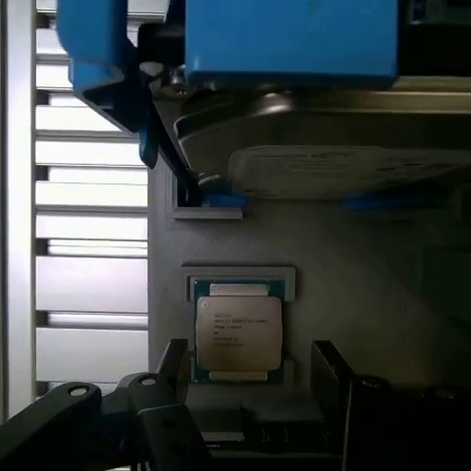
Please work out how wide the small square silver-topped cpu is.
41mm
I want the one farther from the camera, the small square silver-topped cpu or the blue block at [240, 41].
the small square silver-topped cpu
